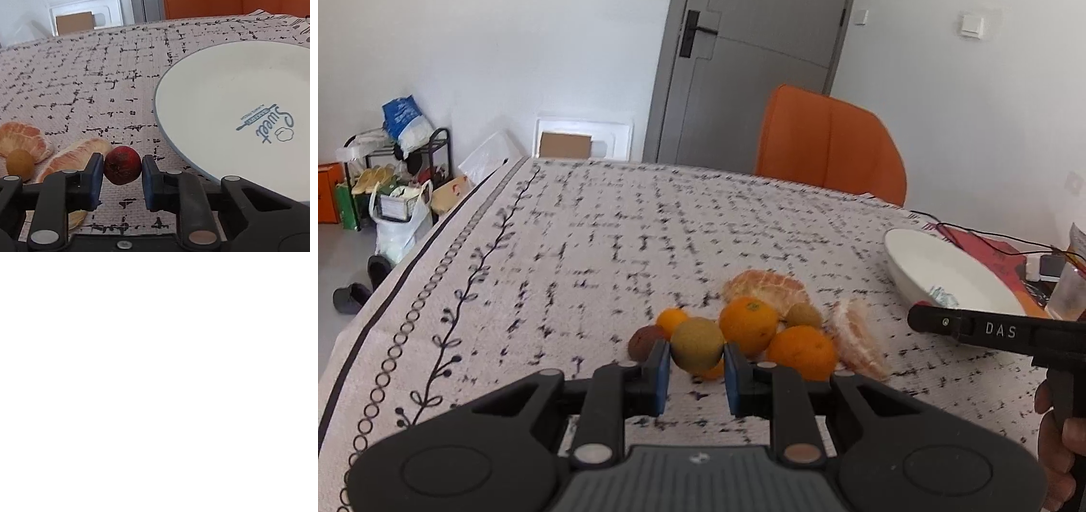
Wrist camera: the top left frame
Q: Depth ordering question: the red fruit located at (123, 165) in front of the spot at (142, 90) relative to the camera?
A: Yes
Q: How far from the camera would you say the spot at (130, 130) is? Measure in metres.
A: 0.239 m
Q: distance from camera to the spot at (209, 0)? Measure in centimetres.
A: 61.8 cm
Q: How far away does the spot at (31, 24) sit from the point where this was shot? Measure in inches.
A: 57.8 in
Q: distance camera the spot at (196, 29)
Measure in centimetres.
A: 40.3 cm
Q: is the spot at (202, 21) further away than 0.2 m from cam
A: Yes
